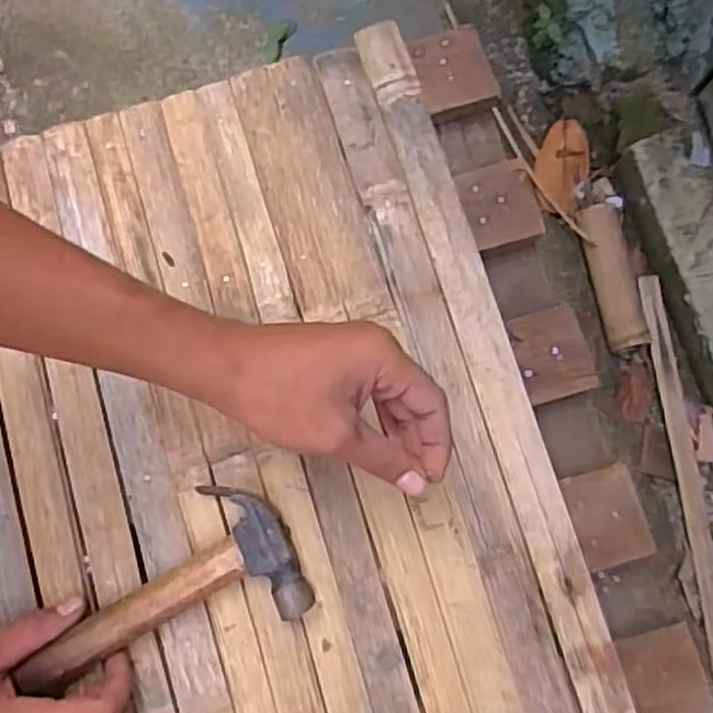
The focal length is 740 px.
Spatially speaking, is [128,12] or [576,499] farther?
[128,12]

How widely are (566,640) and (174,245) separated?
355mm

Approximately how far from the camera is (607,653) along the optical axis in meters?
0.443

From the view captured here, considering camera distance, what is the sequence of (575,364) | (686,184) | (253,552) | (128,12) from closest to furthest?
1. (253,552)
2. (575,364)
3. (686,184)
4. (128,12)

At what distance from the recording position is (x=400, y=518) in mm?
462

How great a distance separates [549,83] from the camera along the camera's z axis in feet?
3.270

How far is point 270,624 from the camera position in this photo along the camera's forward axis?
0.451 meters

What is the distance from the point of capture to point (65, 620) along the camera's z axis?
0.436m

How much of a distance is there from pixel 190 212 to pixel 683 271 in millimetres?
632

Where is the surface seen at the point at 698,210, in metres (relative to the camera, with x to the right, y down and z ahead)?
(0.411, -0.176, 0.888)

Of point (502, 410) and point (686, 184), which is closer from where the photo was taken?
point (502, 410)

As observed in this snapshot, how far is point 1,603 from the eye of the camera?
0.454 meters

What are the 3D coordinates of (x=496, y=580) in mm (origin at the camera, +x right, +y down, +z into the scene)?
(86, 138, 454)

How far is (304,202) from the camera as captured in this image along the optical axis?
0.497 metres

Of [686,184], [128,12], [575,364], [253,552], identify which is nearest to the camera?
[253,552]

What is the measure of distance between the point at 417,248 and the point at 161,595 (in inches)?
10.54

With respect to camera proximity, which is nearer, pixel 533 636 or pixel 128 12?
pixel 533 636

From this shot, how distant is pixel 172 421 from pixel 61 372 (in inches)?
3.13

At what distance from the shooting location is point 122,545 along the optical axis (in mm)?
459

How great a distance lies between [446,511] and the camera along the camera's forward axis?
0.462 m

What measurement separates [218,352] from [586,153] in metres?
0.760

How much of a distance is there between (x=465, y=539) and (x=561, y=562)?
0.059 m

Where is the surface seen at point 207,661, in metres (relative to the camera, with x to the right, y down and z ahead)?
(-0.090, 0.185, 0.447)
